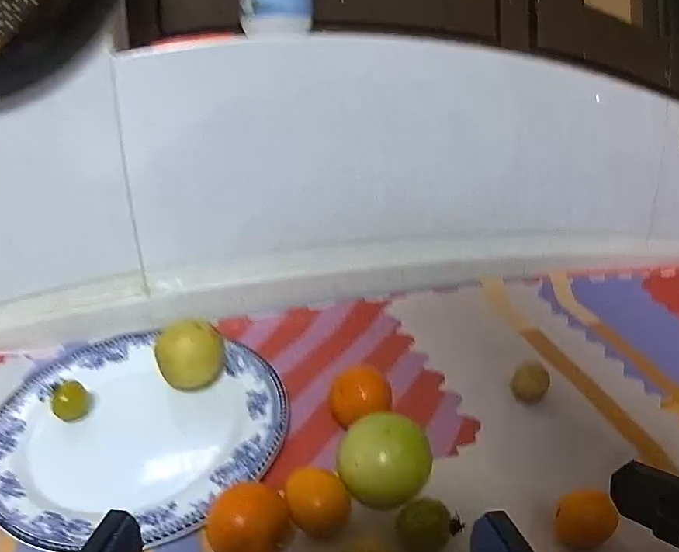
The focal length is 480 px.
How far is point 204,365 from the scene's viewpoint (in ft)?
1.016

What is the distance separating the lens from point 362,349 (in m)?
0.376

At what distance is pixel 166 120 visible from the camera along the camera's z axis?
1.125 ft

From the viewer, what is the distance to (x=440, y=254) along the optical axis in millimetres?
447

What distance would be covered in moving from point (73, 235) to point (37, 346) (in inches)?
4.11

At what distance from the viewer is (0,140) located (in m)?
0.301

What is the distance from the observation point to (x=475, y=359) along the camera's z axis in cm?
36.5

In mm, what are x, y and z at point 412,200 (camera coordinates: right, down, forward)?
(66, -70, 429)

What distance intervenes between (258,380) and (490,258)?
263 mm

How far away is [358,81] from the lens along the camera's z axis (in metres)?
0.373

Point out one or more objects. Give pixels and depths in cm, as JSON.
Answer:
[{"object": "yellow fruit", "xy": [190, 354], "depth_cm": 30.5}, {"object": "small green fruit", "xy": [70, 400], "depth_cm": 28.2}, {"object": "blue-rimmed white plate", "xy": [25, 490], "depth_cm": 21.9}, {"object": "big green fruit", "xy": [384, 460], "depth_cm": 21.2}]

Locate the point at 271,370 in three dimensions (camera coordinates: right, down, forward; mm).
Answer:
(-47, 66, 326)

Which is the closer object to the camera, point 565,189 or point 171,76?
point 171,76

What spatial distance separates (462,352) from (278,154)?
21.8 centimetres

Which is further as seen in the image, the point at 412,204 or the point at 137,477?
the point at 412,204

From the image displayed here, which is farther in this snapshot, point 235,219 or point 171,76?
point 235,219

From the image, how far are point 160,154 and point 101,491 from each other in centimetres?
25.1

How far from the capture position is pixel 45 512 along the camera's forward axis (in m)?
0.204
